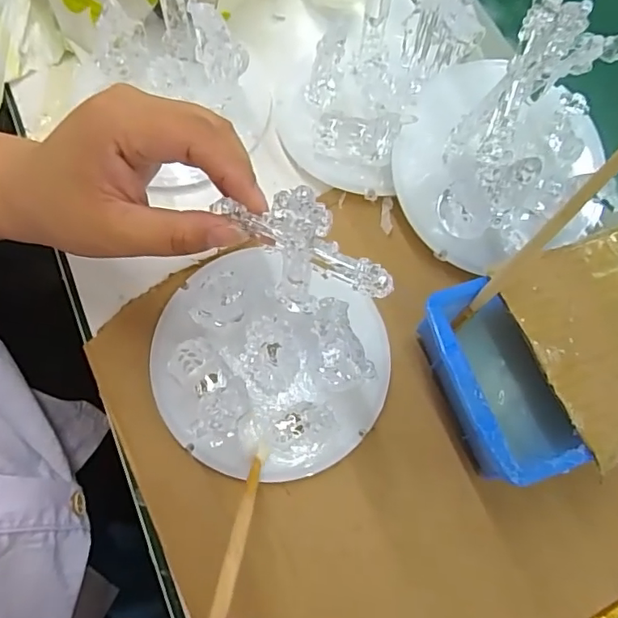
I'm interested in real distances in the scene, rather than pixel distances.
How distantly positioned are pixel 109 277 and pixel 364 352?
0.525 feet

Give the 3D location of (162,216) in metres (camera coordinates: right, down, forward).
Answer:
(-0.063, -0.040, 0.234)

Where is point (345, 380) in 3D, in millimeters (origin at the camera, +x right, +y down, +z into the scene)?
(19, 38, 298)

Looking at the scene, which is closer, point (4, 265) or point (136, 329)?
point (136, 329)

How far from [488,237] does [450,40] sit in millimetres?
120

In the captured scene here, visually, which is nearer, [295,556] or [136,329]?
[295,556]

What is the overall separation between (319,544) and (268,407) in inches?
2.95

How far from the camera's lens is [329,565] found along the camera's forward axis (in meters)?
0.284

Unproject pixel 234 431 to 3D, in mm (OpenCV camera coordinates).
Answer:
(-40, 65, 291)

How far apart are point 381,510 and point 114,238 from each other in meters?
0.192

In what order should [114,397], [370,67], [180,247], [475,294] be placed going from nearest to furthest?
[180,247], [475,294], [114,397], [370,67]

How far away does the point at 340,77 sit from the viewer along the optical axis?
1.194 ft

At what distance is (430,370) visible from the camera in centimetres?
31.5

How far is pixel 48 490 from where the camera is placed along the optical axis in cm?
27.2

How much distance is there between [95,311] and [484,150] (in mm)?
242

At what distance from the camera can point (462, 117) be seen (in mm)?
317

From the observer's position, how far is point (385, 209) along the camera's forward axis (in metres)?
0.346

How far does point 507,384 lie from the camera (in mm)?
300

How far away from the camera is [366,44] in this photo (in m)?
0.358

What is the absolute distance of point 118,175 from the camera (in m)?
0.227

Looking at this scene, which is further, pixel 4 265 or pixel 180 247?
pixel 4 265

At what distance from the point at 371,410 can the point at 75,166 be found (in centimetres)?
18.9

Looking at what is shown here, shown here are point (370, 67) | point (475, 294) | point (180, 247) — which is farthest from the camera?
point (370, 67)
